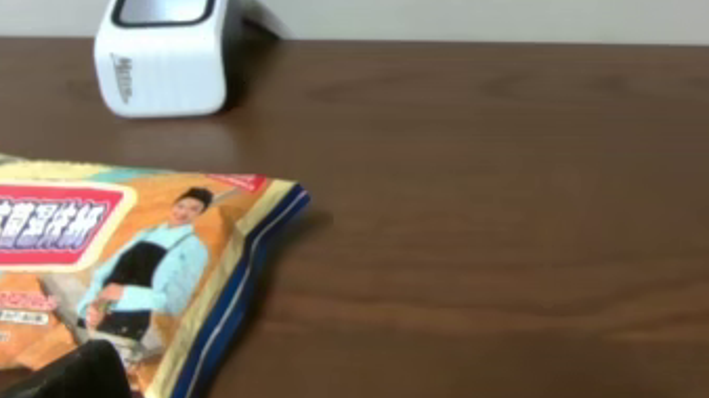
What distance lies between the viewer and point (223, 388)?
1.032 feet

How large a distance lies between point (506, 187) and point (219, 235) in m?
0.177

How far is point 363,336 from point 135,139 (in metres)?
0.254

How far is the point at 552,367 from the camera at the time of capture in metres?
0.301

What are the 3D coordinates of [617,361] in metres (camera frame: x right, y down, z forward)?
(0.119, 0.074, 0.300)

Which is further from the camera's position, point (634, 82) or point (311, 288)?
point (634, 82)

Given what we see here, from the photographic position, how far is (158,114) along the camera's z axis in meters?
0.518

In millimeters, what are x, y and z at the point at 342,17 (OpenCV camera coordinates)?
(-9, -161, 603)

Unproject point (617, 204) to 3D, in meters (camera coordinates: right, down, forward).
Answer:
(0.158, 0.004, 0.391)

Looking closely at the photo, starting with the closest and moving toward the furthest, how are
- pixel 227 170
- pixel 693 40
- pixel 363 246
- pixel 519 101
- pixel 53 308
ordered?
1. pixel 53 308
2. pixel 363 246
3. pixel 227 170
4. pixel 519 101
5. pixel 693 40

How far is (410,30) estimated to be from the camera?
1.961 feet

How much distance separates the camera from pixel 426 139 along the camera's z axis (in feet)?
1.535

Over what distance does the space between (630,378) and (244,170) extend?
27.0cm

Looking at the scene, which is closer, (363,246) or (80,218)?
(80,218)

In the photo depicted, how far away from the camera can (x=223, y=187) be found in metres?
0.348

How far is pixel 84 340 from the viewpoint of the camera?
0.299m

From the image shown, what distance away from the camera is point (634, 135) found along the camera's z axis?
45.0cm

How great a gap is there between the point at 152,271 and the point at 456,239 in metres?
0.157

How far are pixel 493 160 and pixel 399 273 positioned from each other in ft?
0.401

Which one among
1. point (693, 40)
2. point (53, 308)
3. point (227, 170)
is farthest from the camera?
point (693, 40)

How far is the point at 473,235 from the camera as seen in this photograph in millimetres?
381

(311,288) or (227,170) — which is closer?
(311,288)

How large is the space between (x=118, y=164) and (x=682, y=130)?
38.5cm
